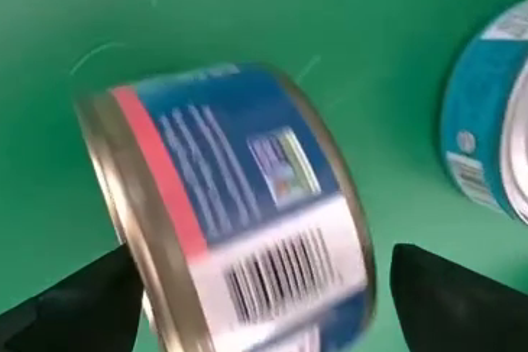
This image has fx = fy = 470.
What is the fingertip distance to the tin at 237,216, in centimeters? 2.7 centimetres
